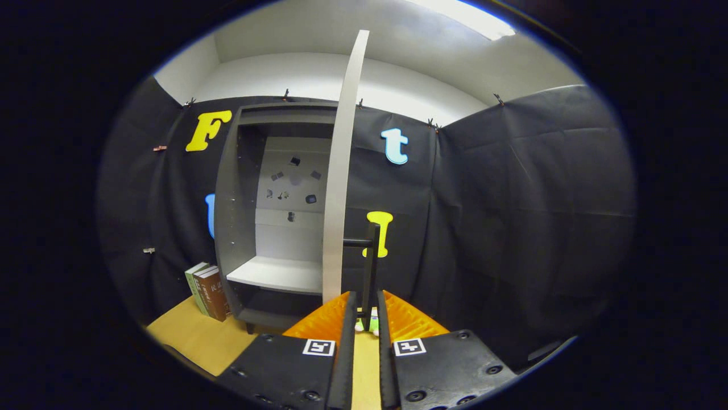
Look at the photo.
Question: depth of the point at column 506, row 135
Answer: approximately 23.5 in

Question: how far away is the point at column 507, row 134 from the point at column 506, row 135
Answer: approximately 0.4 in

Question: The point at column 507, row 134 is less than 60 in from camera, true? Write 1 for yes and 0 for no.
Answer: 1

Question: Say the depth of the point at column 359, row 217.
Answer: approximately 35.7 in

